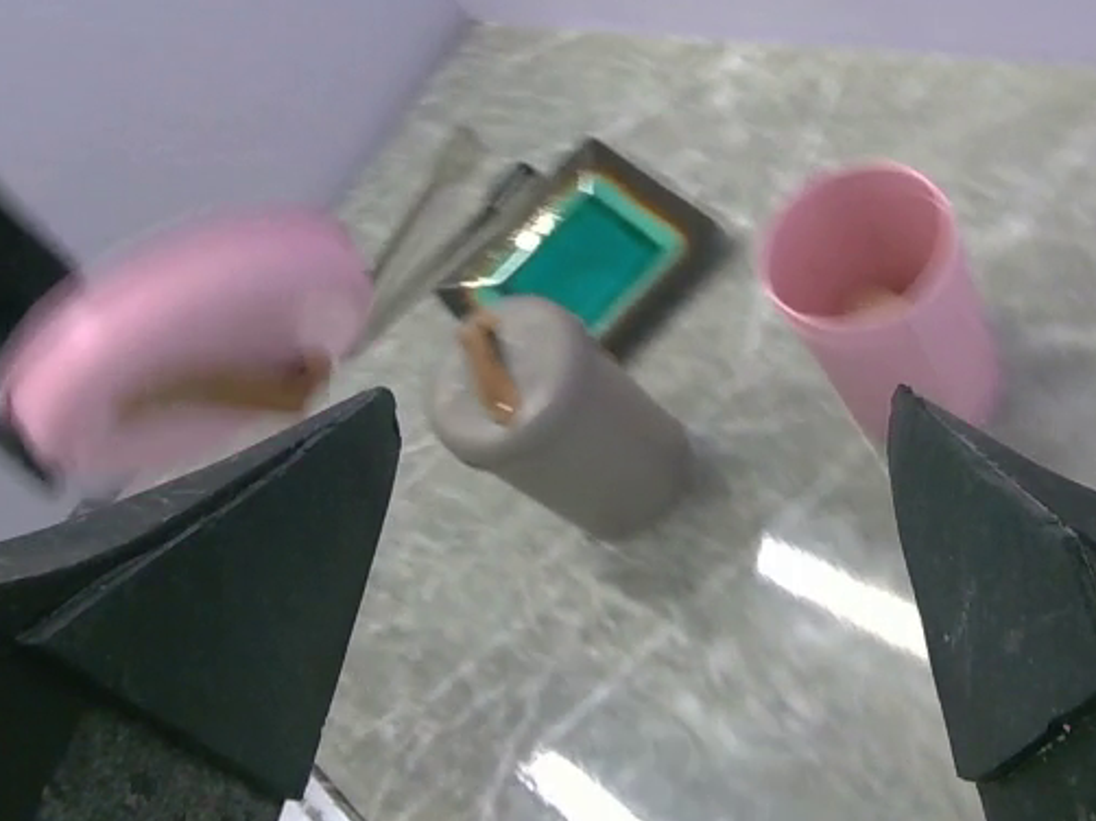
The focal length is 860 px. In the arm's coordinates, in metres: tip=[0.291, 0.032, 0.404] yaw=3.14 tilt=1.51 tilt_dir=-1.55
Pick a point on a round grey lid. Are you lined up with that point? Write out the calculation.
Round grey lid: at (549, 350)
Where the gripper would land if lowered vertically: (993, 750)
Offset right in the image ≈ -0.181 m
Offset up in the image ≈ 0.196 m
Image right, in the arm's axes = (cos(yaw), sin(yaw)) = (cos(3.14), sin(3.14)) = (-1.000, 0.002)
Image up, in the arm's axes = (-sin(yaw), cos(yaw)) = (-0.002, -1.000)
Move = offset right × image right + offset up × image up = -0.181 × (-1.000, 0.002) + 0.196 × (-0.002, -1.000) = (0.181, -0.196) m
New position = tip + move = (0.291, 0.032) + (0.181, -0.196) = (0.472, -0.164) m
Distance to move = √(0.181² + (-0.196)²) = 0.267 m
Lined up (within 0.02 m)? 0.267 ≥ 0.02, so no
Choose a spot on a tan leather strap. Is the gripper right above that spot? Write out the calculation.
Tan leather strap: at (494, 387)
Where the gripper would land if lowered vertically: (993, 750)
Offset right in the image ≈ -0.212 m
Offset up in the image ≈ 0.175 m
Image right, in the arm's axes = (cos(yaw), sin(yaw)) = (cos(3.14), sin(3.14)) = (-1.000, 0.002)
Image up, in the arm's axes = (-sin(yaw), cos(yaw)) = (-0.002, -1.000)
Move = offset right × image right + offset up × image up = -0.212 × (-1.000, 0.002) + 0.175 × (-0.002, -1.000) = (0.212, -0.175) m
New position = tip + move = (0.291, 0.032) + (0.212, -0.175) = (0.503, -0.143) m
Distance to move = √(0.212² + (-0.175)²) = 0.275 m
Lined up (within 0.02 m)? 0.275 ≥ 0.02, so no
